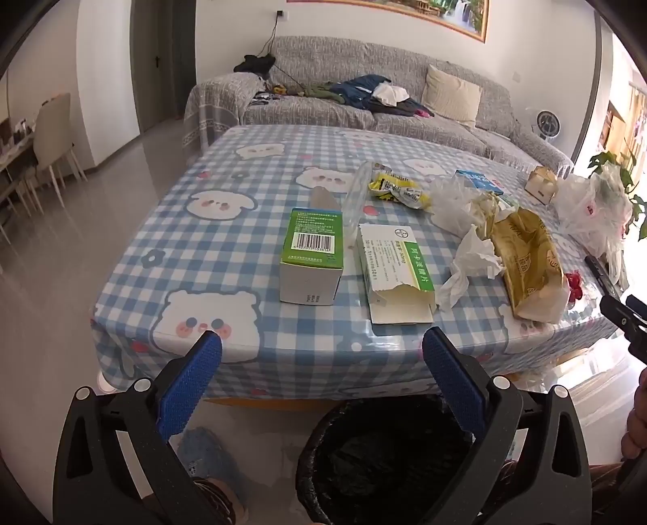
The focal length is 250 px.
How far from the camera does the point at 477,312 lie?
0.712ft

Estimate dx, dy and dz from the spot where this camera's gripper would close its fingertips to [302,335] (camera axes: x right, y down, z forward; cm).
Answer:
(-1.5, 2.2, 6.2)

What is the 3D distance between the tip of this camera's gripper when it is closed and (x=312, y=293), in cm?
7.3

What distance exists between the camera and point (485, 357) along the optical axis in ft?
0.663

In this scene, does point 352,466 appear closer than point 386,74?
Yes

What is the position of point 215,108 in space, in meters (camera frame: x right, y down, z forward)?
(-0.493, -0.731, 0.914)

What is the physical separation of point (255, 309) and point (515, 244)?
332mm

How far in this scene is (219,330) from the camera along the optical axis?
0.189m

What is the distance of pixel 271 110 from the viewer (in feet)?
3.150

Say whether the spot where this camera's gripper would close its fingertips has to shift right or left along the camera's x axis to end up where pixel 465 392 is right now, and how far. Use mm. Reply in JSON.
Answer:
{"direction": "right", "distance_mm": 49}

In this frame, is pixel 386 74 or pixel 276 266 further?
pixel 386 74

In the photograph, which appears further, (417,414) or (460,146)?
(460,146)

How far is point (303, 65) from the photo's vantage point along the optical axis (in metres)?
1.228

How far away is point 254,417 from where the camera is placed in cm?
51.9

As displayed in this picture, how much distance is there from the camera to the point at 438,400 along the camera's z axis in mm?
328

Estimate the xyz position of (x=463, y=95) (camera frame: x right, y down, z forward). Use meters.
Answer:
(0.964, -1.149, 1.186)

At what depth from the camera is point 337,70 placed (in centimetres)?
124.6

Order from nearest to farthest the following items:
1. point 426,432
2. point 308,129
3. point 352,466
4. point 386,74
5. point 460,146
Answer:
point 426,432
point 352,466
point 308,129
point 460,146
point 386,74

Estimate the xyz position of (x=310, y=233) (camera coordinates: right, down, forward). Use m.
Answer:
(-0.009, -0.026, 0.203)

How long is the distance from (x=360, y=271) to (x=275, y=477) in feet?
1.783

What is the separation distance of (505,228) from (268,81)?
1.613 m

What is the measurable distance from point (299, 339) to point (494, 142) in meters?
1.633

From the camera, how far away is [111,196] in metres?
1.267

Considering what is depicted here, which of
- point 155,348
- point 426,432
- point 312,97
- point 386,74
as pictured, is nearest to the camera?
point 155,348

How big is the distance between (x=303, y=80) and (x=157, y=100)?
245.9 cm

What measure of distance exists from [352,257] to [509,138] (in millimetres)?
2119

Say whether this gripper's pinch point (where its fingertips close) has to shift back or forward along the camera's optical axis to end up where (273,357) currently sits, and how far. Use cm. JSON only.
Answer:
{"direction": "forward", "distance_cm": 5.1}
